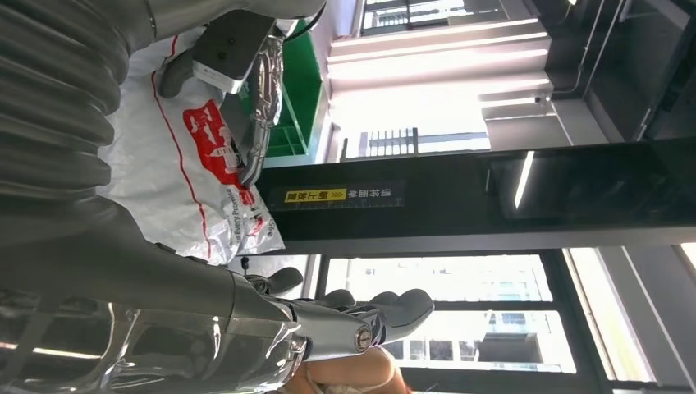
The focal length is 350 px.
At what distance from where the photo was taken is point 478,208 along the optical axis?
45.6 cm

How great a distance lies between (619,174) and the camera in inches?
17.66

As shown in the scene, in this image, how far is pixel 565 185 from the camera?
45.5 cm

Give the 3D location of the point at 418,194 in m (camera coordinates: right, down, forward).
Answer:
(0.100, -0.010, 0.491)

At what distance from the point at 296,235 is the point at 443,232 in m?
0.196

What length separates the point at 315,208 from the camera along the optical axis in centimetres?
51.2

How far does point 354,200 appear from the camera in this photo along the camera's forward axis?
505 millimetres

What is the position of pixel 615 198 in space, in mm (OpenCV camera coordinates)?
(330, -4, 429)

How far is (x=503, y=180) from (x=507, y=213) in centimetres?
5.6

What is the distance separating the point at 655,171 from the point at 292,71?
792 mm

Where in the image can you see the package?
[185,163]

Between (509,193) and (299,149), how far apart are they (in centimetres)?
48.3

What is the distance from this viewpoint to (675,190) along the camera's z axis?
0.421 metres

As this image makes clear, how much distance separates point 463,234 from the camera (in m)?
0.436

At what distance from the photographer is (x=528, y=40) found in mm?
4269
